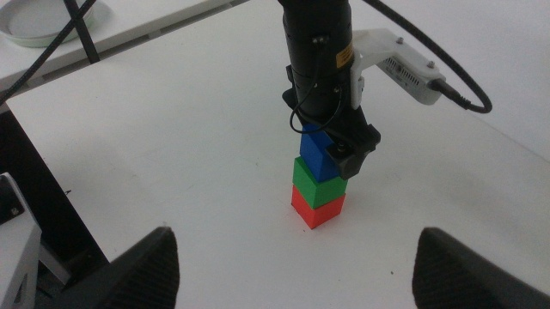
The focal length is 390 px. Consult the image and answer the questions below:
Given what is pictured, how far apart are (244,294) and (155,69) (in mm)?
449

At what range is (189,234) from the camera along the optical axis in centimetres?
52.0

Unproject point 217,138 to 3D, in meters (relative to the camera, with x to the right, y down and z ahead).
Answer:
(-0.092, -0.024, 0.624)

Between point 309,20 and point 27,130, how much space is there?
54.6 cm

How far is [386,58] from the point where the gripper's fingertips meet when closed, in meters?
0.28

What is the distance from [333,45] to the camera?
11.72 inches

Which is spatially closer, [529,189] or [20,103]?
[529,189]

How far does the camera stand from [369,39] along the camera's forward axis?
35.4 cm

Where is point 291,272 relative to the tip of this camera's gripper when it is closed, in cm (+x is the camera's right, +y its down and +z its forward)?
(1.4, 11.9, 37.3)

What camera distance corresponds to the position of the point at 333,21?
0.28 m

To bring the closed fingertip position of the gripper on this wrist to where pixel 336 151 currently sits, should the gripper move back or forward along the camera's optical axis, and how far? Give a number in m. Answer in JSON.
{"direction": "forward", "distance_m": 0.283}

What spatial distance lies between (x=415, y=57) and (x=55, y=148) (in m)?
0.53

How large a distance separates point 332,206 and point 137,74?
0.44m

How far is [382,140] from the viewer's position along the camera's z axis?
0.64 m

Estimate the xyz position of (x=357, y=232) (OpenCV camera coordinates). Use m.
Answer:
(0.111, 0.107, 0.530)

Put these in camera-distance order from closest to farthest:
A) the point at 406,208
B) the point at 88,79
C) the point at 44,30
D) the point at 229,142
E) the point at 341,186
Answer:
the point at 341,186 → the point at 406,208 → the point at 229,142 → the point at 88,79 → the point at 44,30

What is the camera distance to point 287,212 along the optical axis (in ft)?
1.79

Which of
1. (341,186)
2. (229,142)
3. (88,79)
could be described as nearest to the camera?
(341,186)

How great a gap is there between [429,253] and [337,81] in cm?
23.9

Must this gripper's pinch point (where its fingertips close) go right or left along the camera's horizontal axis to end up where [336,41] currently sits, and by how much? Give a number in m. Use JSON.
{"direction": "right", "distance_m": 0.040}

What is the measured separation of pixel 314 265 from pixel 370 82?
1.235 feet

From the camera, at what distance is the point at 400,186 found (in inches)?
22.90

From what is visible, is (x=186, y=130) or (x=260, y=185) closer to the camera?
(x=260, y=185)

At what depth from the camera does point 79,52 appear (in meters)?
0.75

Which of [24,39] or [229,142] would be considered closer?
[229,142]

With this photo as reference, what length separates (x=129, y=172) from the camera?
57.8 centimetres

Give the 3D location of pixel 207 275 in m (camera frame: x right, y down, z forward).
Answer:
(-0.085, 0.152, 0.487)
